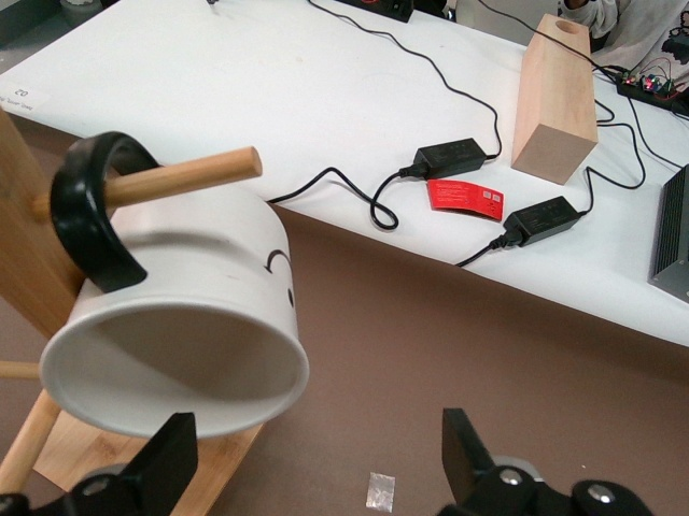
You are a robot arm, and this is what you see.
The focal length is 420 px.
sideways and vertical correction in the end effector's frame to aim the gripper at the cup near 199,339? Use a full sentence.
In gripper coordinates, pointing the fingers straight at the cup near 199,339 calls for a shift of 6.1 centimetres to the left and 2.3 centimetres up.
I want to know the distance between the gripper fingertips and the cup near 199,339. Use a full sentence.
The cup near 199,339 is located 7.4 centimetres from the end effector's fingertips.
